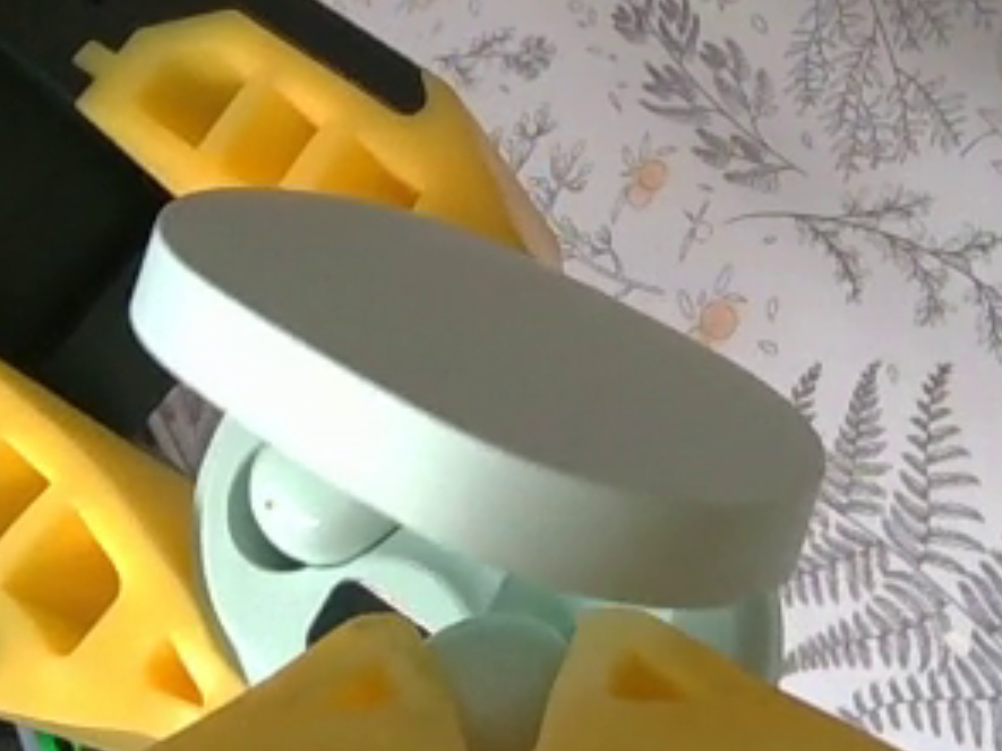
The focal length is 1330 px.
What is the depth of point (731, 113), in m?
0.439
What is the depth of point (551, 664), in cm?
8.4
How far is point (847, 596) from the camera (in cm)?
36.7
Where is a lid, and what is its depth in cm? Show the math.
Location: (480, 395)
Endpoints: (154, 236), (795, 556)
Size in the image = √((795 − 154)² + (556 − 236)²) = 716 px
True size ≈ 5.2 cm
Depth = focal length × true size ÷ size in the image = 1330 × 5.2 ÷ 716 = 9.7 cm
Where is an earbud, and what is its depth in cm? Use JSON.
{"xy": [314, 521], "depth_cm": 12.1}
